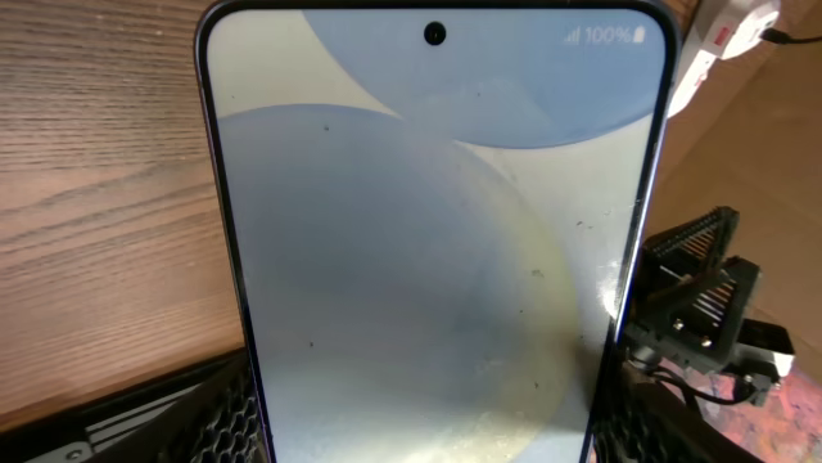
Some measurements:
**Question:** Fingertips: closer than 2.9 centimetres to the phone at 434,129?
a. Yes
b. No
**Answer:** b

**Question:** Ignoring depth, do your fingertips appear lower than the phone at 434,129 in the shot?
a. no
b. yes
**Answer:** b

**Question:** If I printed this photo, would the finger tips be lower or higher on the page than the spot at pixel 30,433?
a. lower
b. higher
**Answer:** b

